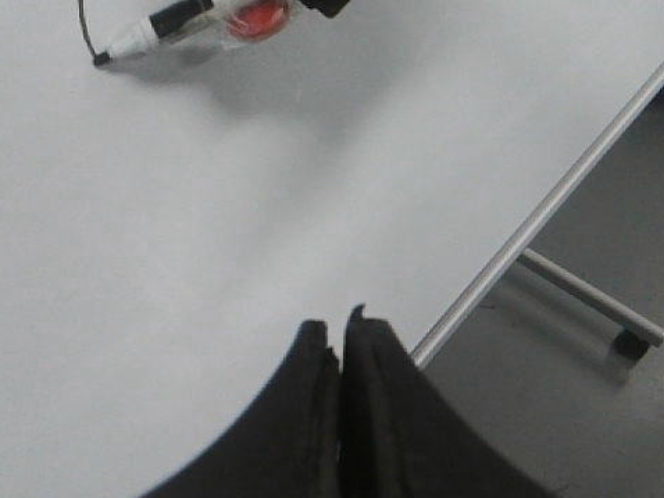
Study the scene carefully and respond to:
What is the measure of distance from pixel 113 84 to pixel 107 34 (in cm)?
2.2

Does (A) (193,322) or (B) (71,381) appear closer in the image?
(B) (71,381)

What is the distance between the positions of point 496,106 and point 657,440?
0.953 meters

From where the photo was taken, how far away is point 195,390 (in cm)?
35.9

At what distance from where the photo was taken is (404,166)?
428mm

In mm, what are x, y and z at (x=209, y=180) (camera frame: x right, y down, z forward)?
(-62, -35, 345)

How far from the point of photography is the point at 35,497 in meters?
0.316

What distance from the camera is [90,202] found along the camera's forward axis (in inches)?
12.17

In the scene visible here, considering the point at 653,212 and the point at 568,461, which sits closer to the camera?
the point at 568,461

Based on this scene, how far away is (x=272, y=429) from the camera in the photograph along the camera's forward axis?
0.082m

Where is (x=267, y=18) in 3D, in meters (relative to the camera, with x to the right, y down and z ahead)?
(-0.028, -0.099, 0.289)

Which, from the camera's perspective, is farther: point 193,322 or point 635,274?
point 635,274

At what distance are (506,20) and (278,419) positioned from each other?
1.431 ft

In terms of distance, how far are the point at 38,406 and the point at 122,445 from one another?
0.157ft

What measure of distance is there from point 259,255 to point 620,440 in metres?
1.036

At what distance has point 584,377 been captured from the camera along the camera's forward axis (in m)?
1.261

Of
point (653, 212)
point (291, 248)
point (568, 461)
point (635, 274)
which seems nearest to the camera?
point (291, 248)

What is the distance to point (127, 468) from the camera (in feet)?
1.121

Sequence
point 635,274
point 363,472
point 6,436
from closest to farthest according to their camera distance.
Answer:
1. point 363,472
2. point 6,436
3. point 635,274

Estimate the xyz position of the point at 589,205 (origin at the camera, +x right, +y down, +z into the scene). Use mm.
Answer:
(569, -97, 1493)

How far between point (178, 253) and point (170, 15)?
115mm

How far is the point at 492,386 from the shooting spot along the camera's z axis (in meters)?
1.254

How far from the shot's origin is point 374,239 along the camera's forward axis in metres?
0.423
